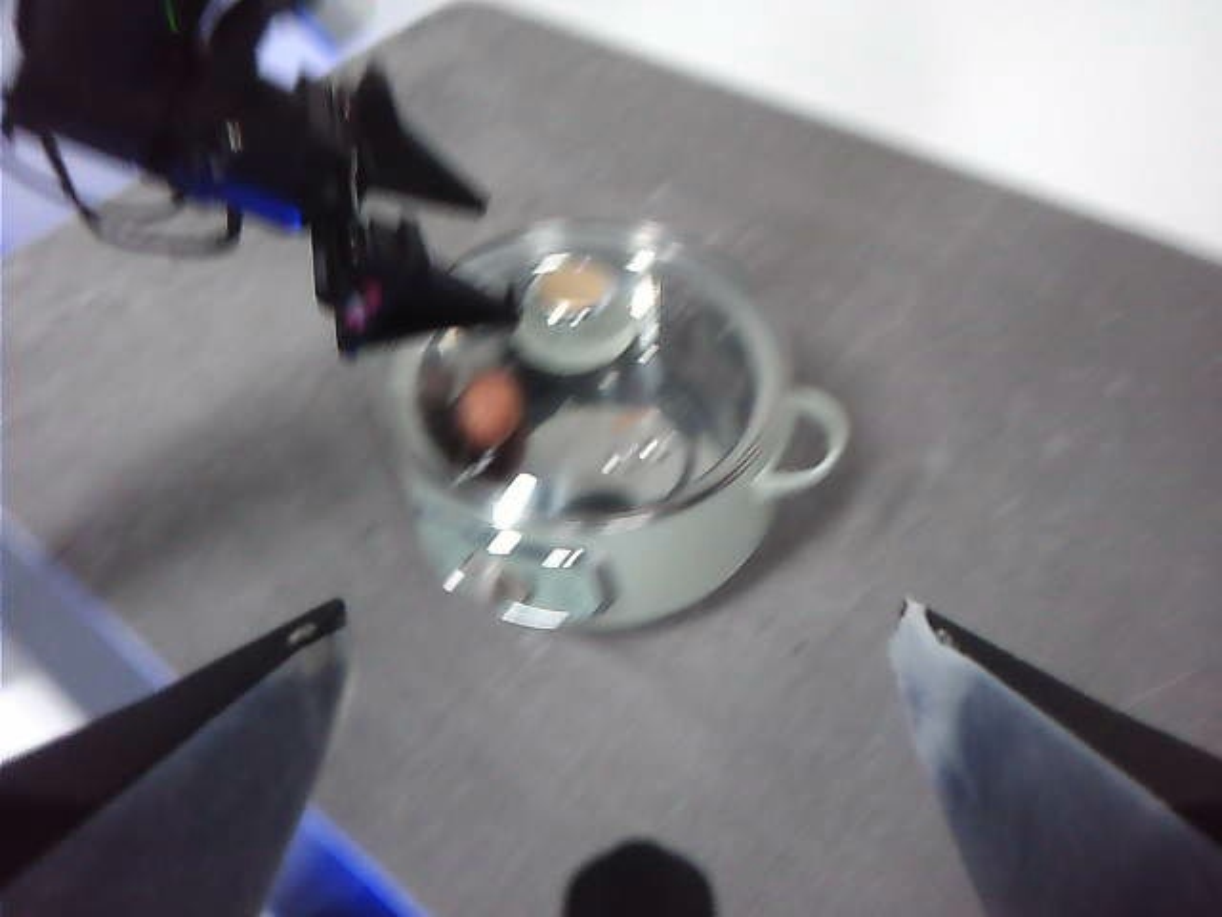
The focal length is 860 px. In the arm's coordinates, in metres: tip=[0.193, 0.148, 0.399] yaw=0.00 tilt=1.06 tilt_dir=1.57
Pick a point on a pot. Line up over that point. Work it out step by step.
Pot: pixel (650, 545)
Where the gripper would land: below the picture
Gap right in the picture ≈ 0.018 m
Gap up in the picture ≈ 0.186 m
Picture right, in the arm's axes = (cos(yaw), sin(yaw)) = (cos(0.00), sin(0.00)) = (1.000, 0.000)
Picture up, in the arm's axes = (-sin(yaw), cos(yaw)) = (0.000, 1.000)
Move = gap right · picture right + gap up · picture up = 0.018 · (1.000, 0.000) + 0.186 · (0.000, 1.000) = (0.018, 0.186) m
Target = tip + move = (0.193, 0.148) + (0.018, 0.186) = (0.211, 0.334) m
Distance to move = √(0.018² + 0.186²) = 0.187 m
Lined up to begin with (within 0.02 m)? 0.187 ≥ 0.02, so no
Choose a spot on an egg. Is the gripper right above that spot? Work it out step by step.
Egg: pixel (491, 405)
Where the gripper would land: below the picture
Gap right in the picture ≈ -0.080 m
Gap up in the picture ≈ 0.304 m
Picture right, in the arm's axes = (cos(yaw), sin(yaw)) = (cos(0.00), sin(0.00)) = (1.000, 0.000)
Picture up, in the arm's axes = (-sin(yaw), cos(yaw)) = (0.000, 1.000)
Move = gap right · picture right + gap up · picture up = -0.080 · (1.000, 0.000) + 0.304 · (0.000, 1.000) = (-0.080, 0.304) m
Target = tip + move = (0.193, 0.148) + (-0.080, 0.304) = (0.113, 0.452) m
Distance to move = √((-0.080)² + 0.304²) = 0.314 m
Lined up (within 0.02 m)? 0.314 ≥ 0.02, so no
